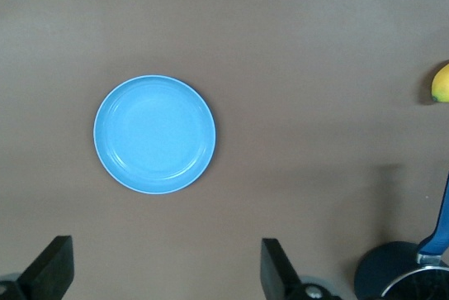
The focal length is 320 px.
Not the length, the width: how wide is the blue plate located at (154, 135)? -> about 20.0 cm
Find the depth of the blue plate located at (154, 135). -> about 54.3 cm
